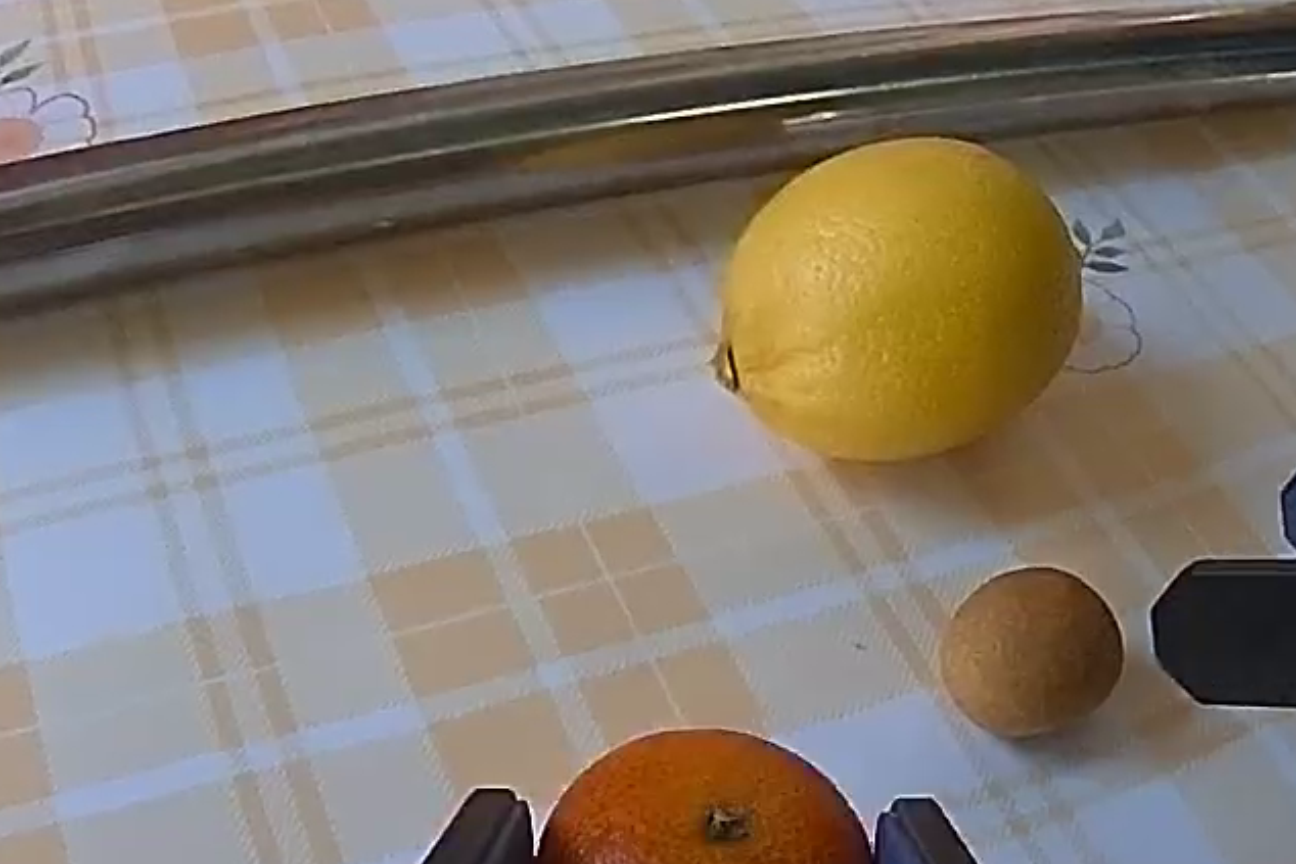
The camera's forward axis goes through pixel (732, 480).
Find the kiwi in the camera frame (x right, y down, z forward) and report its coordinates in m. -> [0.050, 0.028, 0.220]
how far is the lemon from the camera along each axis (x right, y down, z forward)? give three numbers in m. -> [0.034, -0.028, 0.238]
